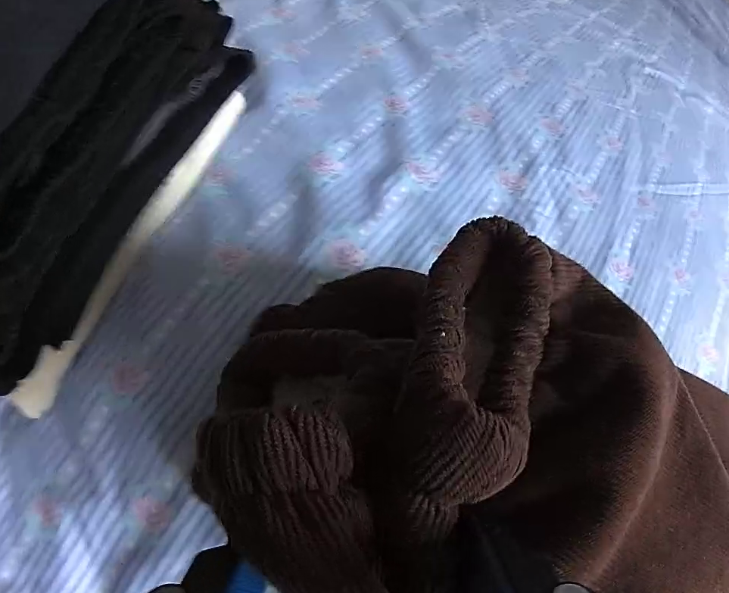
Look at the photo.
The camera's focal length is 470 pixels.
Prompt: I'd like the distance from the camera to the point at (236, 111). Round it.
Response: About 30 centimetres

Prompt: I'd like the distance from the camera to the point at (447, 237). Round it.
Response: About 29 centimetres

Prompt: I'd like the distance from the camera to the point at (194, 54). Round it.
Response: About 21 centimetres

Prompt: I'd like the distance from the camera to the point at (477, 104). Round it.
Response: About 36 centimetres

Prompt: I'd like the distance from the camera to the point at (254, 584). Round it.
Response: About 8 centimetres

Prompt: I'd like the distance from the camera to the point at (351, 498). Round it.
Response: About 9 centimetres

